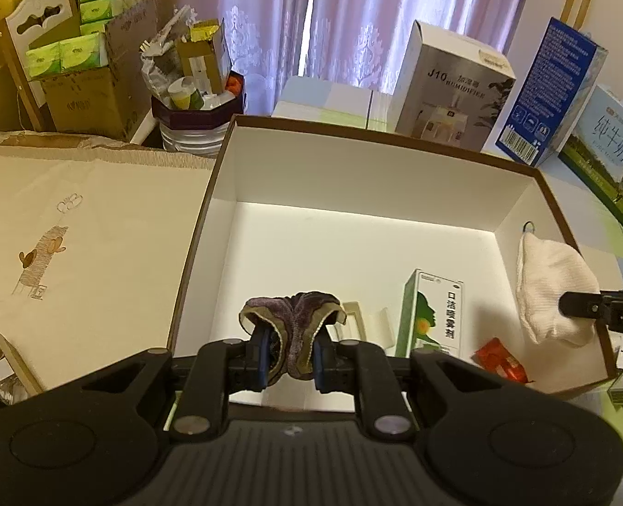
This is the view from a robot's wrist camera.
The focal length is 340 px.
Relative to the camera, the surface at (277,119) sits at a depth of 0.281m.
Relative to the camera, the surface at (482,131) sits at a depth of 0.390m.
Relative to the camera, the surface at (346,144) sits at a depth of 0.294m.
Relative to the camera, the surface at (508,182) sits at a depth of 0.322m.
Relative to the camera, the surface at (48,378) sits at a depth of 0.430m.
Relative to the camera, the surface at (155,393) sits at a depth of 0.075m.
